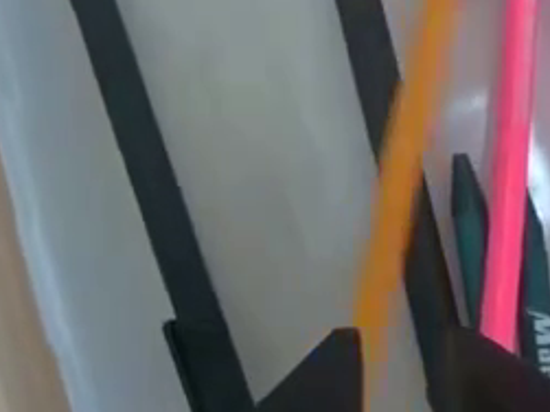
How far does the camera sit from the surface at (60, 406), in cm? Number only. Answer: 17.0
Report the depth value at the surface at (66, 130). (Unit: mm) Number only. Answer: 178
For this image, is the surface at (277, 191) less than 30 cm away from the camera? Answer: yes
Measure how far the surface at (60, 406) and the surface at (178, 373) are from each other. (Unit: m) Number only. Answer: 0.031
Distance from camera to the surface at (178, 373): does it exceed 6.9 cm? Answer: yes
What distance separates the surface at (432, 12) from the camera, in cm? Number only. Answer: 16.3
